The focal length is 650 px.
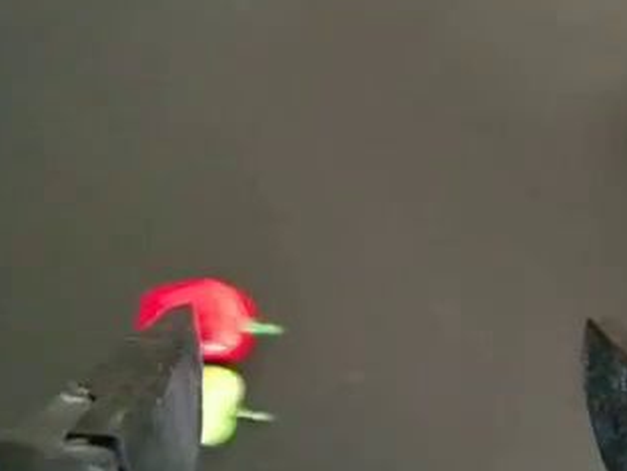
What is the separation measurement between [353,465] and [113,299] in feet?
0.355

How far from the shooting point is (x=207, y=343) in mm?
224

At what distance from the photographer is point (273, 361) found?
240 mm

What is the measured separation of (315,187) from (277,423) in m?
0.092

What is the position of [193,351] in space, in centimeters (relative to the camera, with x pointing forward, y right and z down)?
(9.5, -1.7, 1.7)

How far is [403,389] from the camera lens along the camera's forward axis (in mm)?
234

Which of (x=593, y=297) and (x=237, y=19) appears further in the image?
(x=237, y=19)

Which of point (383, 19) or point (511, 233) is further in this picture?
point (383, 19)

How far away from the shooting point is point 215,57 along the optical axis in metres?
0.284

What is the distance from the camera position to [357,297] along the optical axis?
0.807 feet

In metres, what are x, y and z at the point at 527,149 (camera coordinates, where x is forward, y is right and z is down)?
(0.263, 0.089, -0.036)

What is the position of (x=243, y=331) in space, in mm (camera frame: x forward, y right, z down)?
(226, -24, 33)

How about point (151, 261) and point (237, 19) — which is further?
point (237, 19)

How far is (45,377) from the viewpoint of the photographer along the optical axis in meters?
0.242

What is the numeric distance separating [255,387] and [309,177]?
0.085 meters

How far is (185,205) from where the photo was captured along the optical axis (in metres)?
0.262

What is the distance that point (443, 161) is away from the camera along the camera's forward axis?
0.263 m

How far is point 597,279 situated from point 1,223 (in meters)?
0.233

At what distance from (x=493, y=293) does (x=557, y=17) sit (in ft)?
0.435

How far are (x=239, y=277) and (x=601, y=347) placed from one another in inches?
6.83

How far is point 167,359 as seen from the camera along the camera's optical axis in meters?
0.085
